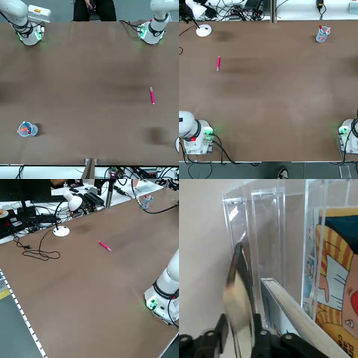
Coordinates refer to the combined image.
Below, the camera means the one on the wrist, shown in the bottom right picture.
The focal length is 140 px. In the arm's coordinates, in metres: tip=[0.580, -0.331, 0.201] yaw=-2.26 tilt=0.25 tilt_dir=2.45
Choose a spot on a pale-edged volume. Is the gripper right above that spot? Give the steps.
Pale-edged volume: pixel (293, 310)
Going straight down, the gripper lands at: (241, 319)
Gap right in the image ≈ 0.060 m
Gap up in the image ≈ 0.001 m
Image right, in the arm's axes = (cos(yaw), sin(yaw)) = (cos(-2.26), sin(-2.26)) = (-0.636, -0.772)
Image up, in the arm's axes = (-sin(yaw), cos(yaw)) = (0.772, -0.636)
Move = gap right · image right + gap up · image up = 0.060 · (-0.636, -0.772) + 0.001 · (0.772, -0.636) = (-0.037, -0.047) m
Goal = tip + move = (0.580, -0.331) + (-0.037, -0.047) = (0.543, -0.378) m
Distance to move = √((-0.037)² + (-0.047)²) = 0.060 m
Lined up (within 0.02 m)? 0.060 ≥ 0.02, so no
